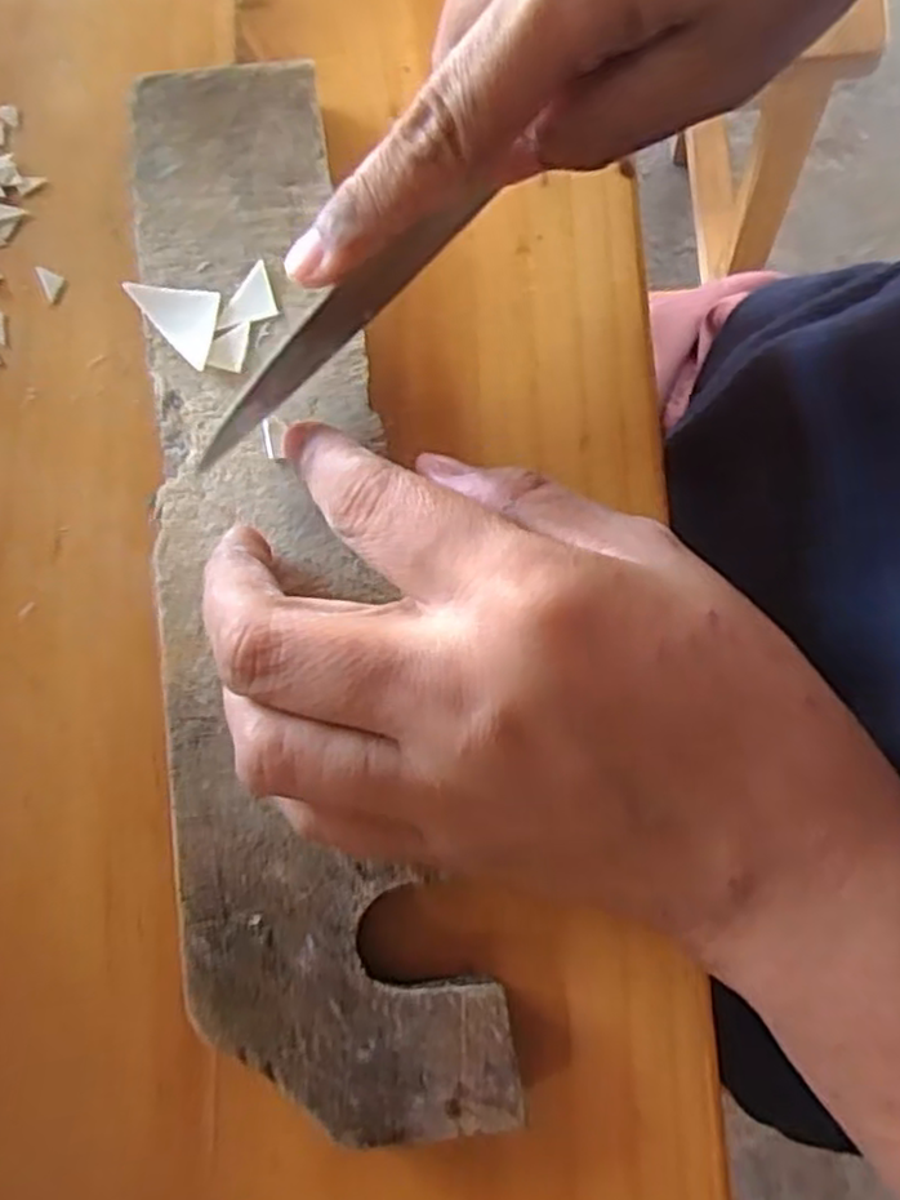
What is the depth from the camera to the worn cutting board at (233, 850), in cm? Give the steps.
Opposite edges: (151, 74), (376, 1145)
Physical size across the view ≈ 26.7 cm
Apparent size = sqrt((376 - 151)^2 + (1145 - 74)^2) = 1094 px
Focal length ≈ 880 px
Depth = focal length * physical size / apparent size = 880 * 26.7 / 1094 = 21.5 cm
